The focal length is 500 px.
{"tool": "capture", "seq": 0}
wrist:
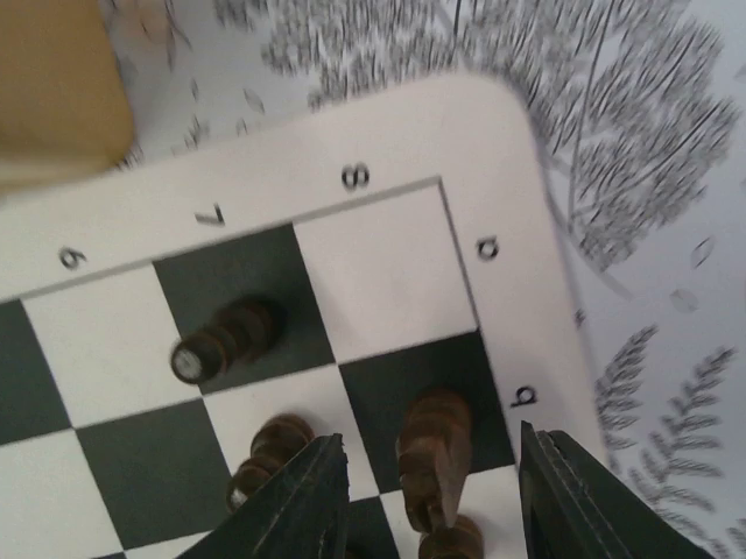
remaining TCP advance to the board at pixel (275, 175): 4.5 centimetres
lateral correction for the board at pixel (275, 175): left
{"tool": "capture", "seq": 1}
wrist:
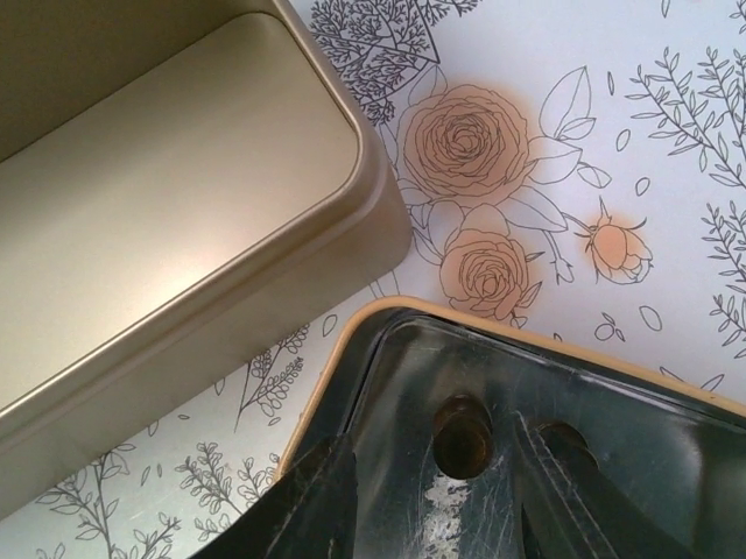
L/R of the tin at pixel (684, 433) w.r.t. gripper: right
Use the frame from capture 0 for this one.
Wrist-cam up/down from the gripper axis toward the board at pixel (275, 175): up
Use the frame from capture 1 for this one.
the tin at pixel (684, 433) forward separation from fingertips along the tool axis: 3.5 centimetres
